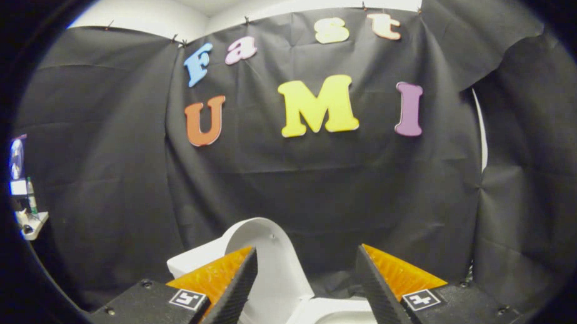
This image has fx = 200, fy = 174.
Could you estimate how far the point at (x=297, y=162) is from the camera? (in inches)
The depth is 38.5 in.
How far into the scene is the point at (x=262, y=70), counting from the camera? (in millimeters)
About 971 mm.
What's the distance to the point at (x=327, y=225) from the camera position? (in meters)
0.979 m.
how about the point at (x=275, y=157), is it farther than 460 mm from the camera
Yep
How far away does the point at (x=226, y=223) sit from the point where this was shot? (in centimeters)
I'd say 108.9 cm.
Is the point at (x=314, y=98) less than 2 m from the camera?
Yep
